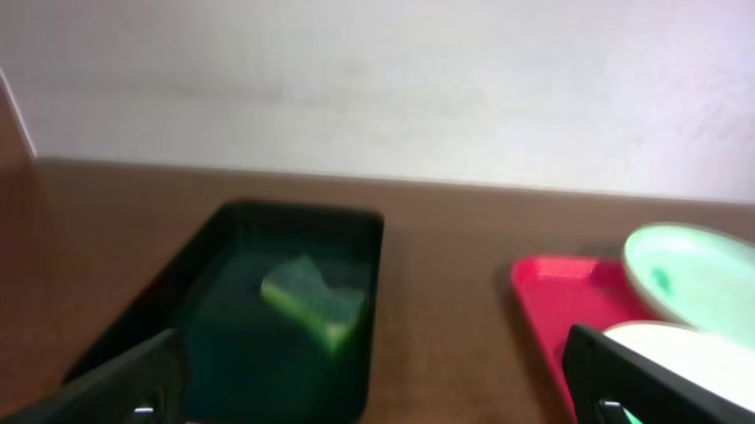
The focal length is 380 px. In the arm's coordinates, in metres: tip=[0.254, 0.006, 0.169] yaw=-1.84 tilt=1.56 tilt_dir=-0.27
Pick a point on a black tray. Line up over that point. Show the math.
Black tray: at (268, 378)
Going straight down, the gripper lands: below the image
Offset right in the image ~ -0.070 m
Offset up in the image ~ 0.129 m
Image right, in the arm's axes = (cos(yaw), sin(yaw)) = (cos(-1.84), sin(-1.84)) = (-0.266, -0.964)
Image up, in the arm's axes = (-sin(yaw), cos(yaw)) = (0.964, -0.266)
Move = offset right * image right + offset up * image up = -0.070 * (-0.266, -0.964) + 0.129 * (0.964, -0.266) = (0.143, 0.033) m
Goal = tip + move = (0.254, 0.006) + (0.143, 0.033) = (0.397, 0.039) m
Distance to move = sqrt(0.143**2 + 0.033**2) = 0.147 m
Lined up before moving (within 0.02 m)? 0.147 >= 0.02, so no
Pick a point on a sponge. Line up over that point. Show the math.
Sponge: at (323, 306)
Going straight down, the gripper lands: below the image
Offset right in the image ~ -0.039 m
Offset up in the image ~ 0.209 m
Image right, in the arm's axes = (cos(yaw), sin(yaw)) = (cos(-1.84), sin(-1.84)) = (-0.266, -0.964)
Image up, in the arm's axes = (-sin(yaw), cos(yaw)) = (0.964, -0.266)
Move = offset right * image right + offset up * image up = -0.039 * (-0.266, -0.964) + 0.209 * (0.964, -0.266) = (0.212, -0.018) m
Goal = tip + move = (0.254, 0.006) + (0.212, -0.018) = (0.466, -0.012) m
Distance to move = sqrt(0.212**2 + (-0.018)**2) = 0.213 m
Lined up before moving (within 0.02 m)? 0.213 >= 0.02, so no
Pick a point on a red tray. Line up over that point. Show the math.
Red tray: at (572, 290)
Going straight down, the gripper lands: below the image
Offset right in the image ~ 0.220 m
Offset up in the image ~ 0.256 m
Image right, in the arm's axes = (cos(yaw), sin(yaw)) = (cos(-1.84), sin(-1.84)) = (-0.266, -0.964)
Image up, in the arm's axes = (-sin(yaw), cos(yaw)) = (0.964, -0.266)
Move = offset right * image right + offset up * image up = 0.220 * (-0.266, -0.964) + 0.256 * (0.964, -0.266) = (0.188, -0.280) m
Goal = tip + move = (0.254, 0.006) + (0.188, -0.280) = (0.442, -0.274) m
Distance to move = sqrt(0.188**2 + (-0.280)**2) = 0.337 m
Lined up before moving (within 0.02 m)? 0.337 >= 0.02, so no
